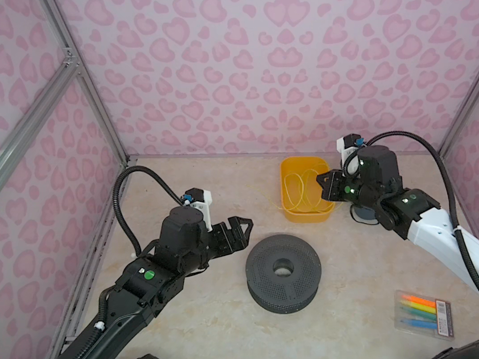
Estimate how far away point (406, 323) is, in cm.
84.5
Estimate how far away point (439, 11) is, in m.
0.888
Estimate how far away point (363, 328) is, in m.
0.847
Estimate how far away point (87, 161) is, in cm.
104.8
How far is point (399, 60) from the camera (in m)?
0.988
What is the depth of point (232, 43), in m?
0.951
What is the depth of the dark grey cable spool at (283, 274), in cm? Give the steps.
Edge pixels: (245, 274), (321, 274)
Real size ≈ 19.5 cm
Size in the image = 321 - 245 = 76 px
Focal length ≈ 330 px
Distance = focal length × real size / size in the image = 330 × 19.5 / 76 = 84.7 cm
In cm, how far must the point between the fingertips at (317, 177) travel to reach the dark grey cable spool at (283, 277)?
27.4
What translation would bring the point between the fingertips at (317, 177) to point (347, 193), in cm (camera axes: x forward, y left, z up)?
-11.8, -4.5, -3.3
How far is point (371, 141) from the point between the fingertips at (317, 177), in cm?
16.4
